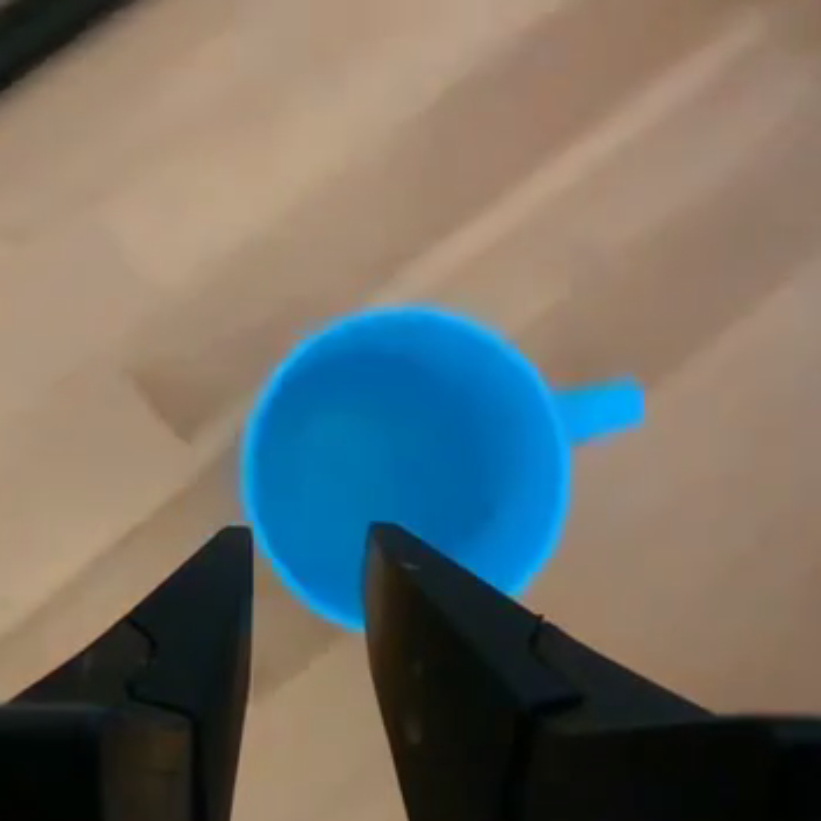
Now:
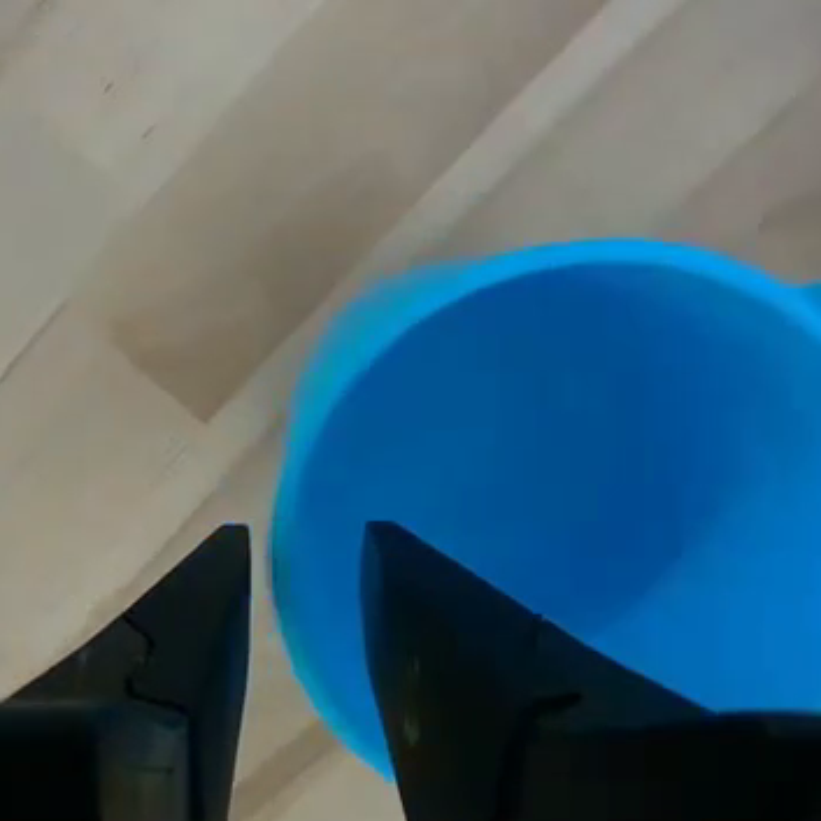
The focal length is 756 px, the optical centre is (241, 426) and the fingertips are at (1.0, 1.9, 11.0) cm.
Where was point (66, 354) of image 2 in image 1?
[94, 382]
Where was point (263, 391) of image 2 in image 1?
[229, 422]
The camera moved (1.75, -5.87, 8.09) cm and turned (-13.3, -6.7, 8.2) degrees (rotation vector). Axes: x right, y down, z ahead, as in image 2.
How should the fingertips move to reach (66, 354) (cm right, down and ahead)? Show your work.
Match in image 1: (94, 382)
Lens distortion: small
Without the rotation = (94, 382) rotated by (13.3, 6.7, -8.2) degrees = (163, 219)
Disparity in y = 219 − 354 = -135 px
Pixels from centre = 219 − 426 = -207 px
Depth = (focal length × move down − pixels from centre × move ahead) / disparity = (756 × (-5.87) − (-207) × 8.09) / (-135) = (-4437.72 − (-1674.63)) / (-135) = -2763.09 / (-135) = 20.5 cm
Right of the camera = (x − centre x) × depth / focal length = (66 − 241) × 20.5 / 756 = -4.7 cm
Down from the camera = (y − centre y) × depth / focal length = (354 − 426) × 20.5 / 756 = -2.0 cm
Offset = (right, down, depth) − fingertips = (-4.7, -2.0, 20.5) − (1.0, 1.9, 11.0) = (-5.7, -3.9, 9.5) cm
Between the fingers? no
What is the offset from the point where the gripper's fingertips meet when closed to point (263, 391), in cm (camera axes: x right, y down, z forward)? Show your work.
Match in image 1: (229, 422)
Lens distortion: small
Without the rotation = (229, 422) rotated by (13.3, 6.7, -8.2) degrees = (305, 238)
Disparity in y = 238 − 391 = -153 px
Pixels from centre = 238 − 426 = -188 px
Depth = (focal length × move down − pixels from centre × move ahead) / disparity = (756 × (-5.87) − (-188) × 8.09) / (-153) = (-4437.72 − (-1520.92)) / (-153) = -2916.8 / (-153) = 19.1 cm
Right of the camera = (x − centre x) × depth / focal length = (263 − 241) × 19.1 / 756 = 0.6 cm
Down from the camera = (y − centre y) × depth / focal length = (391 − 426) × 19.1 / 756 = -0.9 cm
Offset = (right, down, depth) − fingertips = (0.6, -0.9, 19.1) − (1.0, 1.9, 11.0) = (-0.4, -2.8, 8.1) cm
Between the fingers? no
